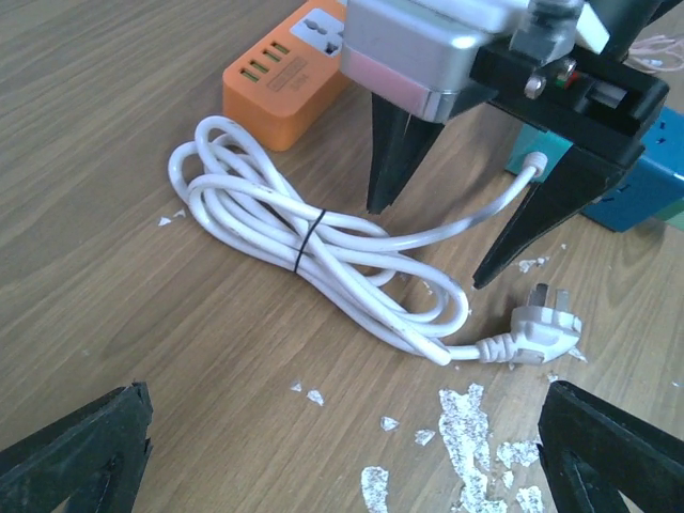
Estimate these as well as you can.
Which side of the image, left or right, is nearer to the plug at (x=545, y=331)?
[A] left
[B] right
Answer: B
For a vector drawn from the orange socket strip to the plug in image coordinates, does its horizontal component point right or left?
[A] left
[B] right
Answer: B
